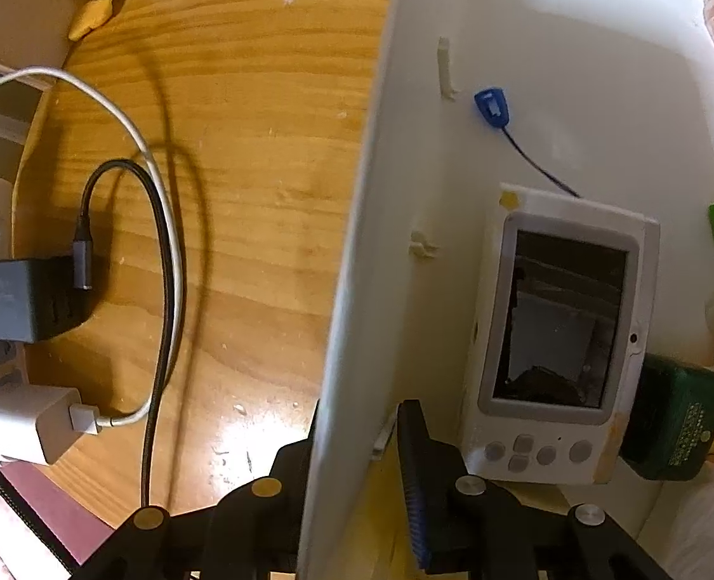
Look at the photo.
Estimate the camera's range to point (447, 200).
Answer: Approximately 281 mm.
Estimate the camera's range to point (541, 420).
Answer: Approximately 221 mm.
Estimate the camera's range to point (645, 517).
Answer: Approximately 239 mm.
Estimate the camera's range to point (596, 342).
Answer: Approximately 213 mm.
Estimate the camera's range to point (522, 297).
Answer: Approximately 223 mm.
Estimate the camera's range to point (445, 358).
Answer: Approximately 285 mm.
